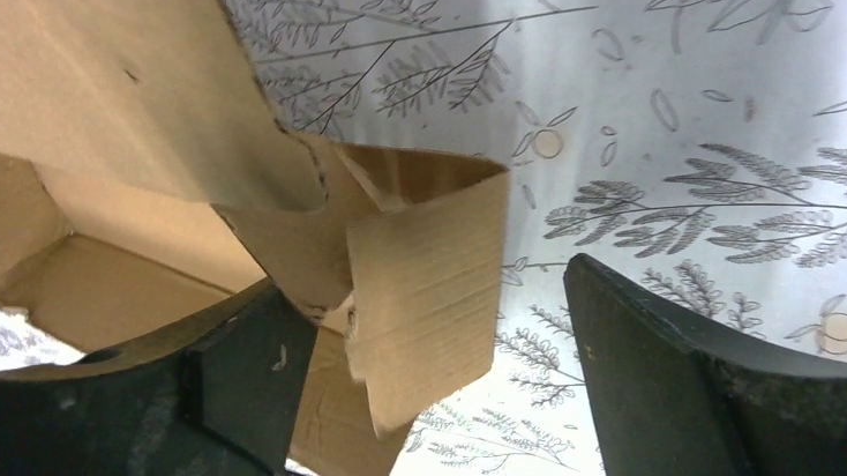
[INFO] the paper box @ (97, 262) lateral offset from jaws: 16.8 centimetres to the left
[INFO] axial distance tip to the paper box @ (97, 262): 4.9 centimetres
